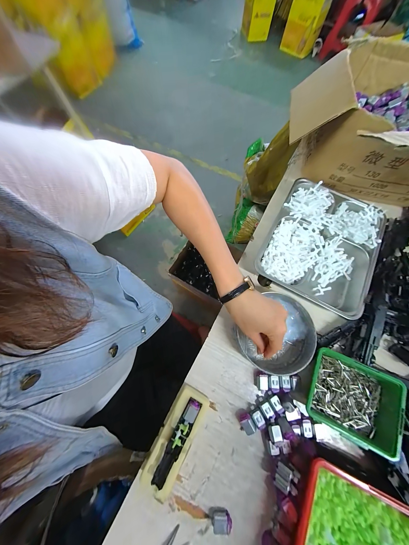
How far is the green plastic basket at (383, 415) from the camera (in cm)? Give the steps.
Endpoints: (310, 383), (403, 424)
True size ~ 16.6 cm
Apparent size = sqrt((403 - 310)**2 + (424 - 383)**2) = 102 px
Focal length ~ 180 px
Distance = focal length * true size / apparent size = 180 * 16.6 / 102 = 29.3 cm
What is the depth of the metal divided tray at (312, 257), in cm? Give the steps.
Endpoints: (275, 220), (374, 268)
True size ~ 24.7 cm
Apparent size = sqrt((374 - 275)**2 + (268 - 220)**2) = 110 px
Distance = focal length * true size / apparent size = 180 * 24.7 / 110 = 40.4 cm
